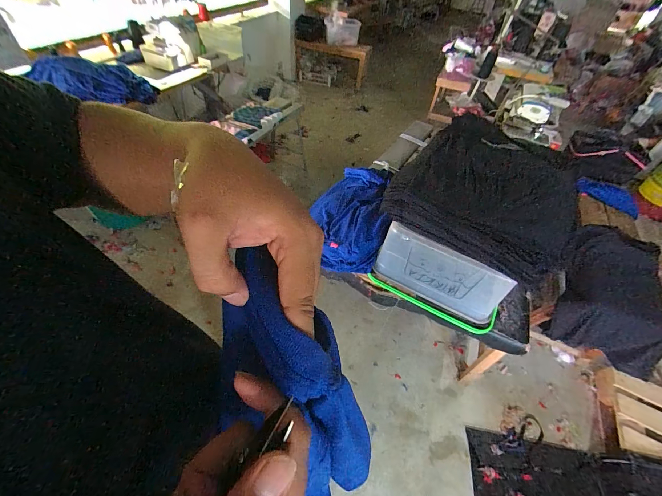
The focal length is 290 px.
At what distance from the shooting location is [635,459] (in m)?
1.12

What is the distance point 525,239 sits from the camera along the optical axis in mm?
816

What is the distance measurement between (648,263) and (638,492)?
0.85 m

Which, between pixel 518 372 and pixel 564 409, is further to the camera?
pixel 518 372

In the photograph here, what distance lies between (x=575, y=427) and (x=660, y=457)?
0.26 metres

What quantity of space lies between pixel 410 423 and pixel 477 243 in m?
0.87

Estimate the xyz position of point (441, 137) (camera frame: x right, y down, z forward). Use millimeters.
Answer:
(441, -441, 1147)

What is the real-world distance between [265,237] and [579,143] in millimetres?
2286

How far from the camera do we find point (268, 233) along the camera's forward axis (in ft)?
0.55

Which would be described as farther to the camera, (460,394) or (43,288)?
(460,394)

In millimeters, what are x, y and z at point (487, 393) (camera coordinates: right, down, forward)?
(723, 672, 1331)

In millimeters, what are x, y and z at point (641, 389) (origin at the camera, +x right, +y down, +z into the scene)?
(1384, 633, 1281)

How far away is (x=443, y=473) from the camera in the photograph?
1.14 m

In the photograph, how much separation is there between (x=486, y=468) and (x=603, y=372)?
757mm

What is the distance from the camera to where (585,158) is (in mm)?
1565

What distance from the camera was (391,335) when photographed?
148.3cm

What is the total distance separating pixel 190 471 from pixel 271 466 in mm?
57

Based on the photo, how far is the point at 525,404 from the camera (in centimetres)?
135.2

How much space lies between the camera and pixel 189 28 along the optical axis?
172.8 centimetres

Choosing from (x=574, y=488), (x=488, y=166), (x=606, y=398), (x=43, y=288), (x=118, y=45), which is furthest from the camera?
(x=118, y=45)

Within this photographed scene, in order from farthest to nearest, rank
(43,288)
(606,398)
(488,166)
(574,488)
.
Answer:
(606,398) > (574,488) > (488,166) > (43,288)

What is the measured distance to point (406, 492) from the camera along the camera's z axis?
1.09m
